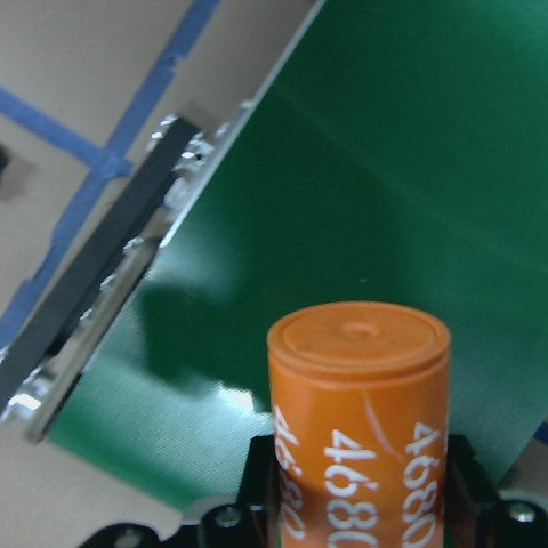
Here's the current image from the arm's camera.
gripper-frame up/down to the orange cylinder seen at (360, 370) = Up by 1.6 inches.
